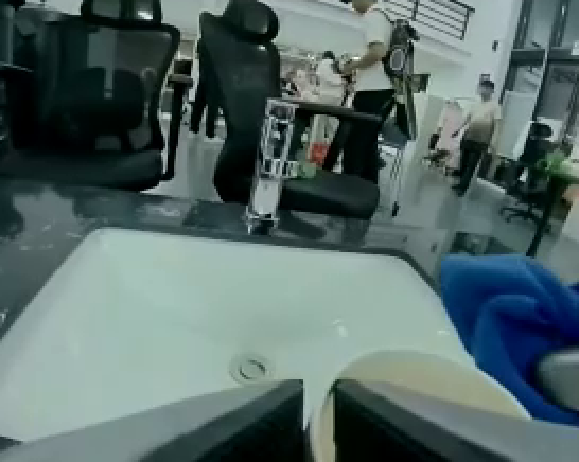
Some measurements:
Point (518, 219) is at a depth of 3.410 m.
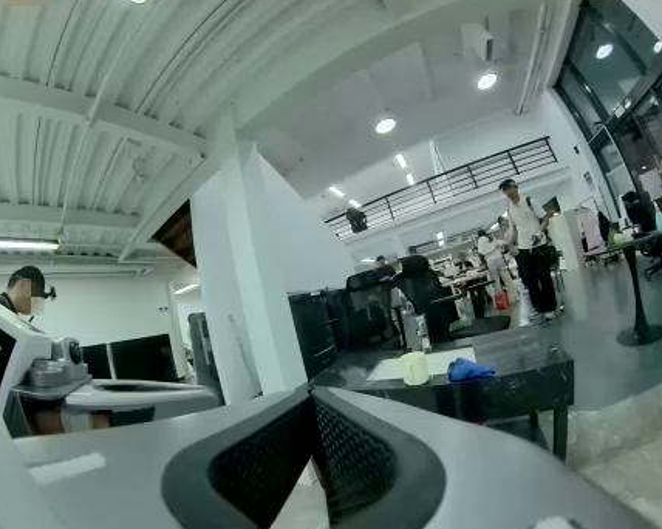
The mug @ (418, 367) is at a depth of 0.689 m.
